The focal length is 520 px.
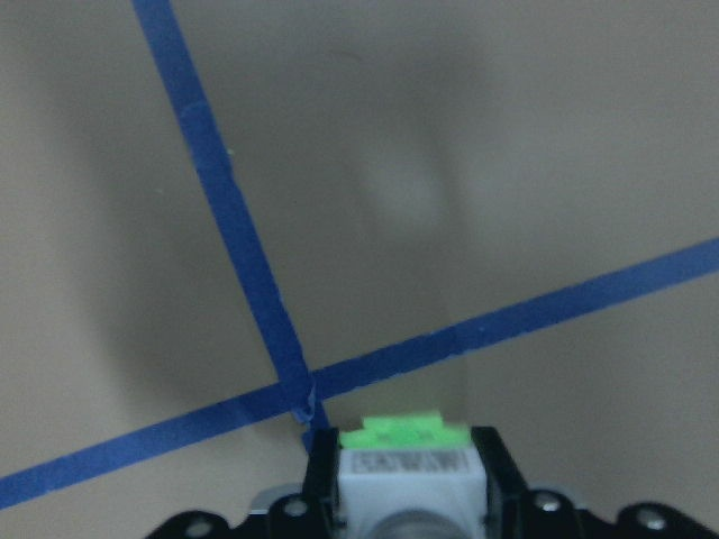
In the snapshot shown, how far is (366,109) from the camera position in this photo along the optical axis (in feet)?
0.487

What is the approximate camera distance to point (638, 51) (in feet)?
0.477

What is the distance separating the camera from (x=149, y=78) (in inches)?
5.79

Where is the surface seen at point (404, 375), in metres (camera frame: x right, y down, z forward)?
(0.012, 0.035, 0.164)

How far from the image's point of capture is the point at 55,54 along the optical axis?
0.478 feet

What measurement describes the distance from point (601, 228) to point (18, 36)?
176mm

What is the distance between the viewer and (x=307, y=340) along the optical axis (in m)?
0.159

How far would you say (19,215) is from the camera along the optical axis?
153 millimetres

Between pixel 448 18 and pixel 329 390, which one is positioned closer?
pixel 448 18

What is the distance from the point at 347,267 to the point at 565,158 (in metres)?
0.071

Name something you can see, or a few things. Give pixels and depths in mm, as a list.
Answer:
- button (407, 463): 133 mm

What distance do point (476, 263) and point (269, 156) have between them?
0.226 ft

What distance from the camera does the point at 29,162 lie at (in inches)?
5.92

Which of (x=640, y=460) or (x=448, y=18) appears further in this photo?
(x=640, y=460)

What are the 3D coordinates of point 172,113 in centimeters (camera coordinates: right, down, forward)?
(-5.6, -4.4, 15.1)

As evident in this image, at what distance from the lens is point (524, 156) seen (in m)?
0.150

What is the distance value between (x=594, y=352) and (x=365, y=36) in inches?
4.56
